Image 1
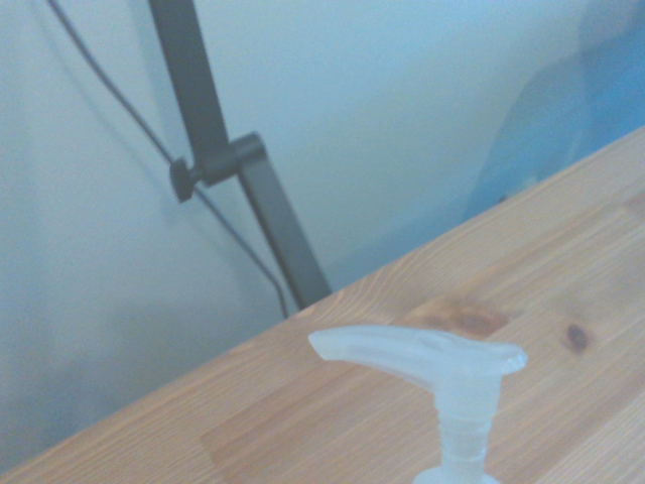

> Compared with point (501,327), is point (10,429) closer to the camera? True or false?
False
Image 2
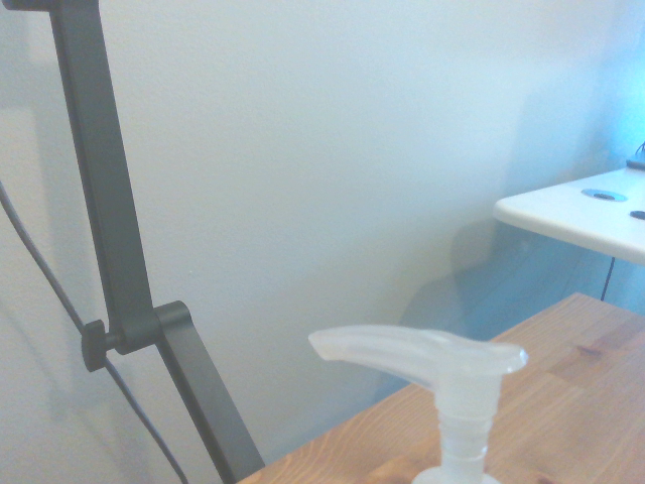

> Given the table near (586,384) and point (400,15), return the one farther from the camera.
Point (400,15)
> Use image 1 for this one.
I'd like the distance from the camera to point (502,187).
58.1 in
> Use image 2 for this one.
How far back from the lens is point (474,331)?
64.0 in
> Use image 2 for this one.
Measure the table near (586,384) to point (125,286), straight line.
16.8 in
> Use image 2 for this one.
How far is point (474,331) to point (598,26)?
32.0 in
